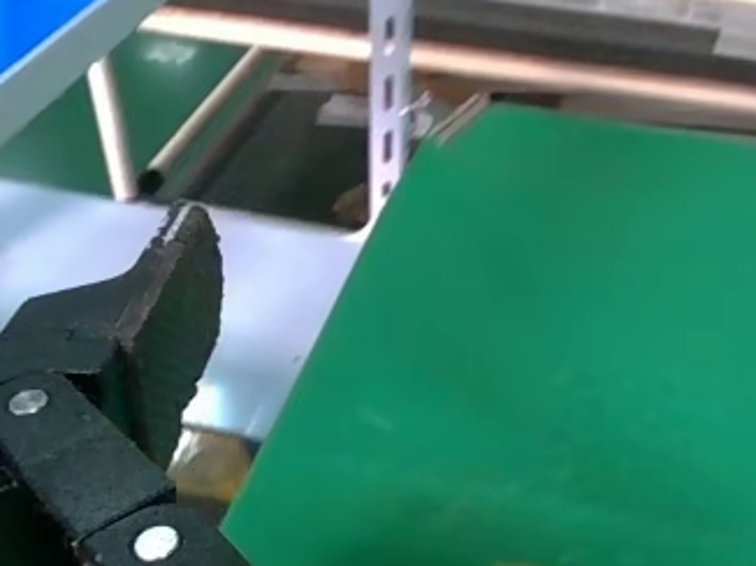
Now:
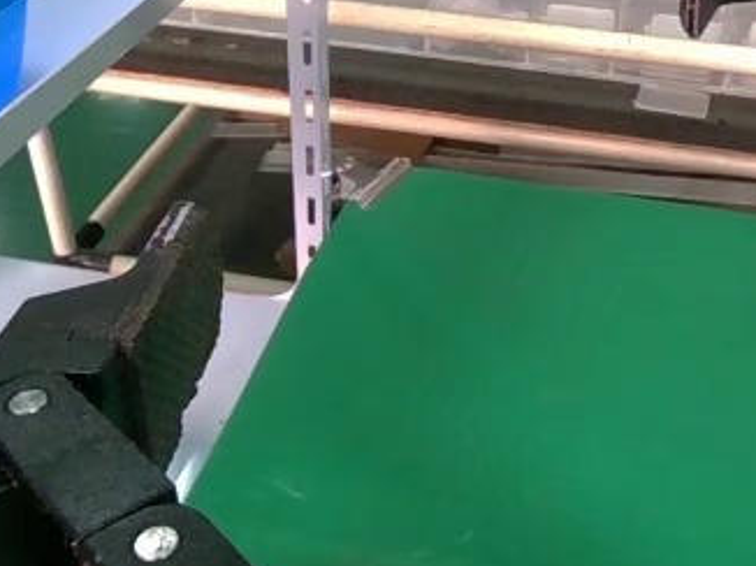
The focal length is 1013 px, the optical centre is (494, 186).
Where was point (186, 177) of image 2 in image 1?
[243, 128]
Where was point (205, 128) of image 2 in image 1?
[262, 79]
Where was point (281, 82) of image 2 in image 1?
[356, 15]
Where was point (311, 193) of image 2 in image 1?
[388, 129]
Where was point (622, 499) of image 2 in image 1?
[722, 440]
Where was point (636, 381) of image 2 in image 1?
[731, 322]
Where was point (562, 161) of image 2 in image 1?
[635, 108]
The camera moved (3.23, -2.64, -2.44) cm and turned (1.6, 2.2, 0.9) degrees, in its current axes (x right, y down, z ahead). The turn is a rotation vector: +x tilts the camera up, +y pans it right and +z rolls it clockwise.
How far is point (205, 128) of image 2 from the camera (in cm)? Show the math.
Match in image 1: (262, 79)
Lens distortion: small
With the camera's turn undone = (262, 79) rotated by (-1.6, -2.2, -0.9) degrees = (220, 111)
Shift in y = 111 − 128 = -17 px
Pixels from centre = 111 − 186 = -75 px
Depth = (focal length × move down − pixels from centre × move ahead) / shift = (1013 × (-2.64) − (-75) × (-2.44)) / (-17) = (-2674.32 − 183) / (-17) = -2857.32 / (-17) = 168.1 cm
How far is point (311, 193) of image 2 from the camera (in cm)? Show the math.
Match in image 1: (388, 129)
Lens distortion: small
With the camera's turn undone = (388, 129) rotated by (-1.6, -2.2, -0.9) degrees = (348, 159)
Shift in x = 348 − 311 = 37 px
Pixels from centre = 348 − 494 = -146 px
Depth = (focal length × move right − pixels from centre × move ahead) / shift = (1013 × 3.23 − (-146) × (-2.44)) / 37 = (3271.99 − 356.24) / 37 = 2915.75 / 37 = 78.8 cm
